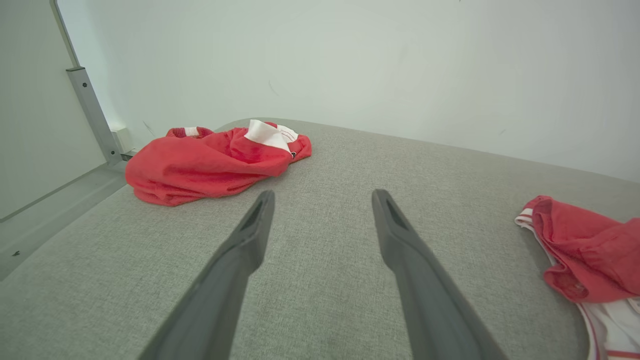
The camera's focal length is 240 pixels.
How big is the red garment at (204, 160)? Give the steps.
Real span ≈ 22.9 cm
Edge pixels: (125, 176), (309, 141)
Apparent span = √((309 - 125)² + (176 - 141)²) = 187 px
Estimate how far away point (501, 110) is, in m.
0.533
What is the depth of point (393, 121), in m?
0.600
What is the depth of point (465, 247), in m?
0.227
